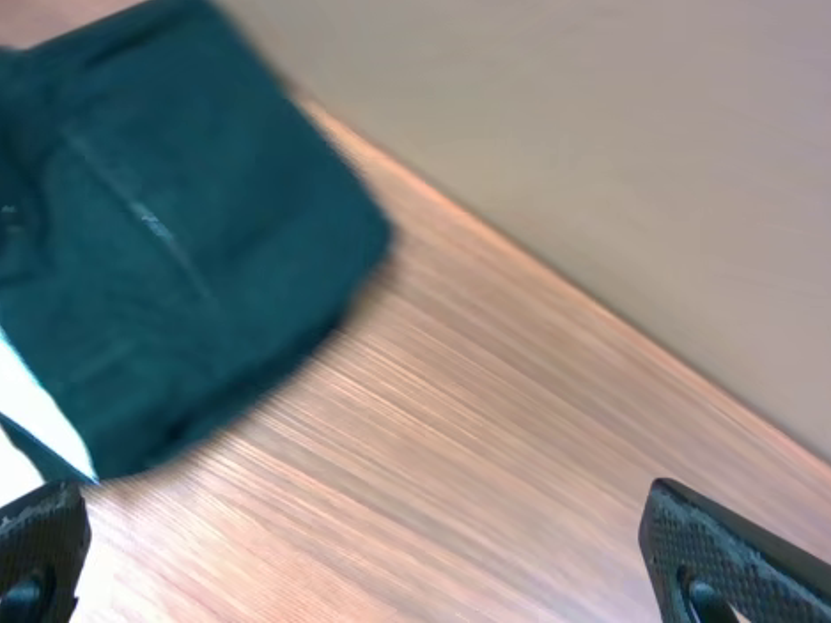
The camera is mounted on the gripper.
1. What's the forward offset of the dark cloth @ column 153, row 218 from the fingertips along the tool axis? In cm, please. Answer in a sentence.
The fingertips would draw level with the dark cloth @ column 153, row 218 after a forward move of 24.9 centimeters.
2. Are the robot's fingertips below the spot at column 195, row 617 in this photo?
No.
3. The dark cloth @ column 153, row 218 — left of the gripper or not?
Yes
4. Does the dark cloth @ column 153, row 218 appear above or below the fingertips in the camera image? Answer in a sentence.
The dark cloth @ column 153, row 218 appears above the fingertips in the camera image.
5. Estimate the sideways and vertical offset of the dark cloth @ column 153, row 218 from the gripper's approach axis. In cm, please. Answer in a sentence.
The alignment correction needed for the dark cloth @ column 153, row 218 in gripper coordinates is 12.5 centimeters to the left and 2.8 centimeters down.
